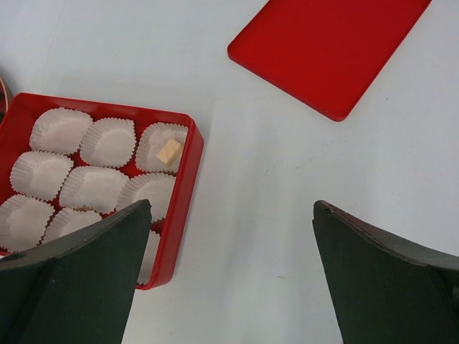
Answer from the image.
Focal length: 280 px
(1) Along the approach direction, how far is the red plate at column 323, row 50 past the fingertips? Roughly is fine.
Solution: That'd be 308 mm.
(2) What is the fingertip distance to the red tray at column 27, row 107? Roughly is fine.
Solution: 376 mm in a straight line.
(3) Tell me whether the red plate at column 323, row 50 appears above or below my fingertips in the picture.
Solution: In the picture, the red plate at column 323, row 50 is above the fingertips.
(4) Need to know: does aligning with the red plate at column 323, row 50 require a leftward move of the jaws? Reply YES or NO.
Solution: NO.
